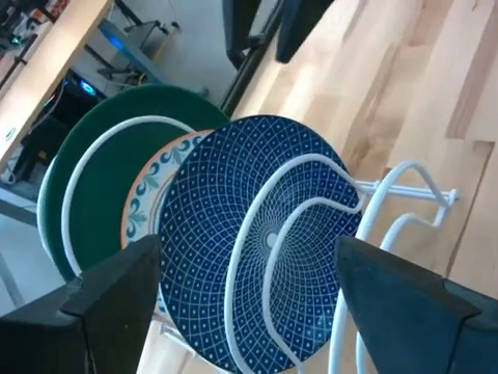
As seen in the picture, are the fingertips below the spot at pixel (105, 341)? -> No.
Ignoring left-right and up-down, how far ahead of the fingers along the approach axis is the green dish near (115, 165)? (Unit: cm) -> 18.7 cm ahead.
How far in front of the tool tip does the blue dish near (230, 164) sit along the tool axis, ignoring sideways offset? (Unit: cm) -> The blue dish near (230, 164): 16.0 cm.
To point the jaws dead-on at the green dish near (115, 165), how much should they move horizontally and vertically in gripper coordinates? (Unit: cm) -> You'd move 10.1 cm to the left and 2.5 cm down.
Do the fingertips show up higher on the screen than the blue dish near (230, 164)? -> No.
